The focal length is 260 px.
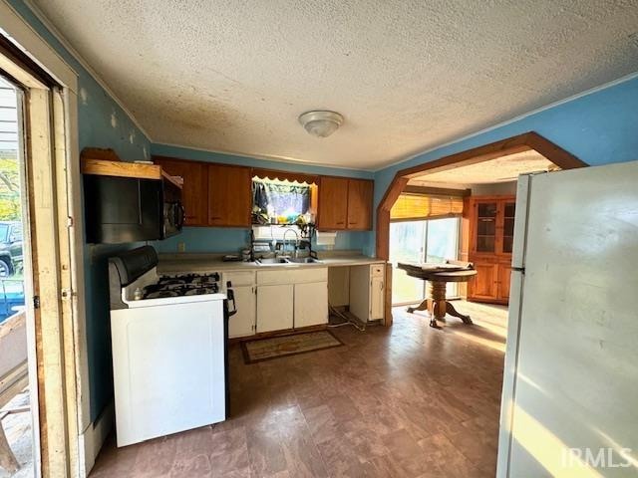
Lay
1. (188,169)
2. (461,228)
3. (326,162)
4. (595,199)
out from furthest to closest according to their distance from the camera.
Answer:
1. (461,228)
2. (326,162)
3. (188,169)
4. (595,199)

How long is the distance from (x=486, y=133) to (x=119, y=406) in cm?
338

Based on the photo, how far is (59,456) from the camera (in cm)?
132

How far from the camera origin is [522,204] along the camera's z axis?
3.88 ft

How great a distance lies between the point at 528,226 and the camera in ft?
3.77

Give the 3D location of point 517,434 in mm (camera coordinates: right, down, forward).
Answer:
(921, 907, 1183)

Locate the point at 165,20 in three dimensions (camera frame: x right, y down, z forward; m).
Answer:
(-0.65, -0.92, 1.08)

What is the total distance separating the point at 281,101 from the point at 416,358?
2756mm

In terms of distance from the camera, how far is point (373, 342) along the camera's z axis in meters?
3.09

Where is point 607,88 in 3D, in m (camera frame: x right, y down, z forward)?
(1.68, -0.88, 1.49)

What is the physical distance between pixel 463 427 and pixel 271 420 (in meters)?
1.36

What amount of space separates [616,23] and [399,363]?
270cm

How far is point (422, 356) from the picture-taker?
277 cm

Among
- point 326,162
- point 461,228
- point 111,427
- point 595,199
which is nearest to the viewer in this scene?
point 595,199

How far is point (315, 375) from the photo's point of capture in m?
2.38

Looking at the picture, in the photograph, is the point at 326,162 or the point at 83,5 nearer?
the point at 83,5

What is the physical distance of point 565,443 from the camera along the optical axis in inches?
39.7

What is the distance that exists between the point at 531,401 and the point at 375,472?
93 centimetres

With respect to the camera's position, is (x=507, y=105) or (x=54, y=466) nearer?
(x=54, y=466)

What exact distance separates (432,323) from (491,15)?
3404 mm

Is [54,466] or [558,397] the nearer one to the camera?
[558,397]

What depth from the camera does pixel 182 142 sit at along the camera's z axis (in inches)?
111

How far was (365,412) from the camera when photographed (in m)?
1.92
